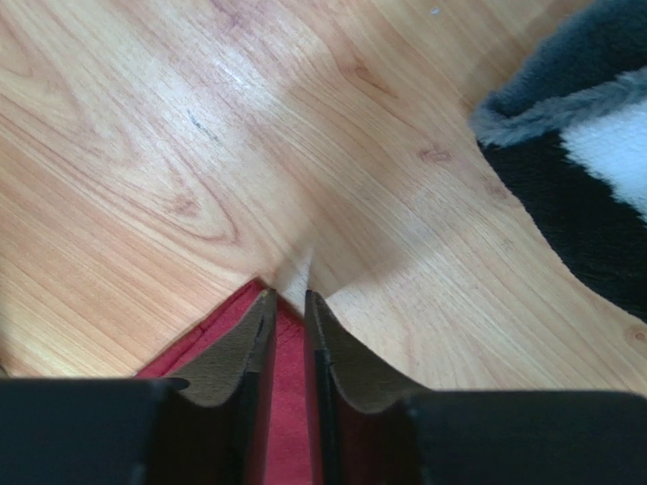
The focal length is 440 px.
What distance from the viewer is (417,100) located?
12.0 cm

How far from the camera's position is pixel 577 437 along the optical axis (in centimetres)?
3.2

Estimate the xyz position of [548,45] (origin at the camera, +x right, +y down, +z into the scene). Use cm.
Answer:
(5.1, -4.5, 10.4)

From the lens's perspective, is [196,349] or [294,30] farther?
[196,349]

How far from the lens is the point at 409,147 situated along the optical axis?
127mm

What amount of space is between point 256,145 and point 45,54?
65 mm

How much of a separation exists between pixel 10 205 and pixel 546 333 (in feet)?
0.63

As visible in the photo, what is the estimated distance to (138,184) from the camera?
0.449ft

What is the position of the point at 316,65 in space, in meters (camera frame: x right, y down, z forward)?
(-0.002, -0.047, 0.117)

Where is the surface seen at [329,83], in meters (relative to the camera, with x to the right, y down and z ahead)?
(0.001, -0.043, 0.119)

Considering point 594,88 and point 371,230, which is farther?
point 371,230

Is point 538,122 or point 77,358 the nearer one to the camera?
point 538,122

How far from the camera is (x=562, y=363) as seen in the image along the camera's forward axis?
0.533 ft

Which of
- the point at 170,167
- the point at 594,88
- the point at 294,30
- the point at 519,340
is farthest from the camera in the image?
the point at 519,340

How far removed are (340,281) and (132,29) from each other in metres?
0.10

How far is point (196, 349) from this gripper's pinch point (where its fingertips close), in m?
0.05

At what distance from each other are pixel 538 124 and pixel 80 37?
11.9cm

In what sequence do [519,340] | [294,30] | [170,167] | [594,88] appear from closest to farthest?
[594,88] → [294,30] → [170,167] → [519,340]

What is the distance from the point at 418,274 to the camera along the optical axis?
0.484ft

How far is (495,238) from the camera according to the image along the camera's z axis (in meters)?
0.14

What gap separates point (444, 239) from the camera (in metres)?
0.14

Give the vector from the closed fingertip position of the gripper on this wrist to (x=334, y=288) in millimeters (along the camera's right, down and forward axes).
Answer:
(15, -4, 4)

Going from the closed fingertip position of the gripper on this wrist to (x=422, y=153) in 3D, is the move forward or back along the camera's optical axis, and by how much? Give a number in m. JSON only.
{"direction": "back", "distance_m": 0.021}

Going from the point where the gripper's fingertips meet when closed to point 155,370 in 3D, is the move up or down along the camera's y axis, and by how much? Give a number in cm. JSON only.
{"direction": "down", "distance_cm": 3.3}

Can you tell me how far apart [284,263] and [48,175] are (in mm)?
83

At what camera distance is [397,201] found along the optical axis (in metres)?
0.14

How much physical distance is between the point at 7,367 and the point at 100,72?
0.475 feet
